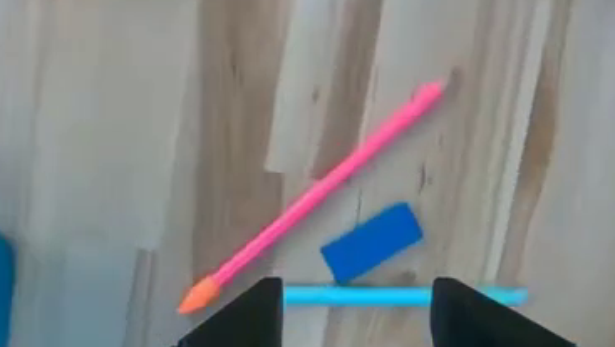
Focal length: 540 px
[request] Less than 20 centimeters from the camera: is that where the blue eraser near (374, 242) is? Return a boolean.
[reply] false
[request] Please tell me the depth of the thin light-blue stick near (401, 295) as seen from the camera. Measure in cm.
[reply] 28 centimeters
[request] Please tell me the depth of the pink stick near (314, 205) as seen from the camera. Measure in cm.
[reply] 28 centimeters
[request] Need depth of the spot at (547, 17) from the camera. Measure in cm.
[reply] 29 centimeters
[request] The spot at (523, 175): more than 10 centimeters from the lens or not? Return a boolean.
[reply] true
